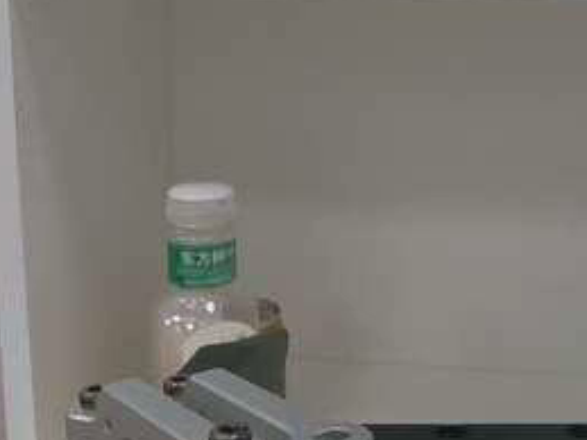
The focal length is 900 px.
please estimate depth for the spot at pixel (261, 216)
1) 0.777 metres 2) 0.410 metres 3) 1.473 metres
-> 1) 0.777 metres
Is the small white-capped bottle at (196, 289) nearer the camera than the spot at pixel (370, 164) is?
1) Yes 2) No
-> 1) Yes
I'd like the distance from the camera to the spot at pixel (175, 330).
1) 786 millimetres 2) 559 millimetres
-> 2) 559 millimetres
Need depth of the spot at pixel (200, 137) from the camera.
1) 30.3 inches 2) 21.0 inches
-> 1) 30.3 inches
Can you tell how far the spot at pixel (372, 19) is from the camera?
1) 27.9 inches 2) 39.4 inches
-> 1) 27.9 inches
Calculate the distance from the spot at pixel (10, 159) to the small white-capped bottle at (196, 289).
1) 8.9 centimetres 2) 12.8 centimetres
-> 2) 12.8 centimetres
